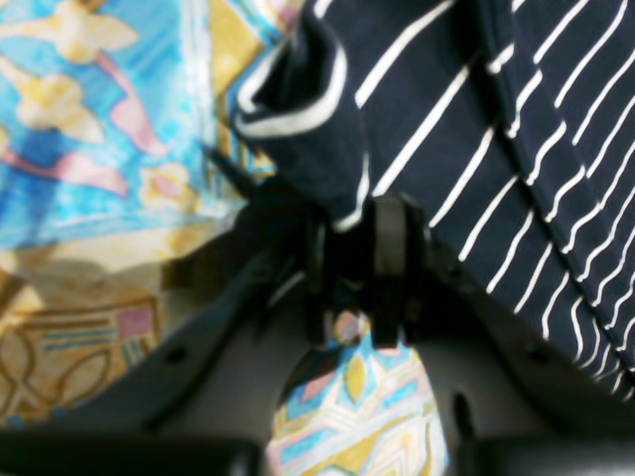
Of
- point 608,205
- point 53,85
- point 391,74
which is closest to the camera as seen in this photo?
point 53,85

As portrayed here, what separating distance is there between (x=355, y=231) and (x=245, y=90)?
4.9 centimetres

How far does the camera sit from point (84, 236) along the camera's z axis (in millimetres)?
91

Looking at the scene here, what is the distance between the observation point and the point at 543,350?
59mm

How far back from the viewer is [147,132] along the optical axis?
94 mm

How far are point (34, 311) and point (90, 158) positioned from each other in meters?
0.036

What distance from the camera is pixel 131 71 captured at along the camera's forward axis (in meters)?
0.091

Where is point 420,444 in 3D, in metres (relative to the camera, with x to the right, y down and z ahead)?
(0.046, 0.092, 0.153)

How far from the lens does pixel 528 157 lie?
145 millimetres

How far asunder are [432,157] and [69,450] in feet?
0.396

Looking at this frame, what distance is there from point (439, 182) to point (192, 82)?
85 millimetres

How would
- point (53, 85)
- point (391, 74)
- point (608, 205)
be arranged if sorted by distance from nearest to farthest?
point (53, 85), point (391, 74), point (608, 205)

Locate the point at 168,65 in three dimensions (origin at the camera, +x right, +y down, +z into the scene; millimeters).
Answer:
(-36, -42, 94)

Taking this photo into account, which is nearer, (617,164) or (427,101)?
(427,101)

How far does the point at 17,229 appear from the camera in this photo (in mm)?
86

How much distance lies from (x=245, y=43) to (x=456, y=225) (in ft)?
0.310

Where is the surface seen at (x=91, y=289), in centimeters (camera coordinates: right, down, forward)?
(-5.3, 1.2, 9.3)

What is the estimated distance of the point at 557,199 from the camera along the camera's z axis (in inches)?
6.49

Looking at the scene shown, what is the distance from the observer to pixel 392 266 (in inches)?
3.51

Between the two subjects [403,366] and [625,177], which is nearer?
[403,366]

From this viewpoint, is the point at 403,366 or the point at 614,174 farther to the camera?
the point at 614,174

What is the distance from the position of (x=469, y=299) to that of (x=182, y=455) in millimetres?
57

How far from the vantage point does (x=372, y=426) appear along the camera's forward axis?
5.48 inches
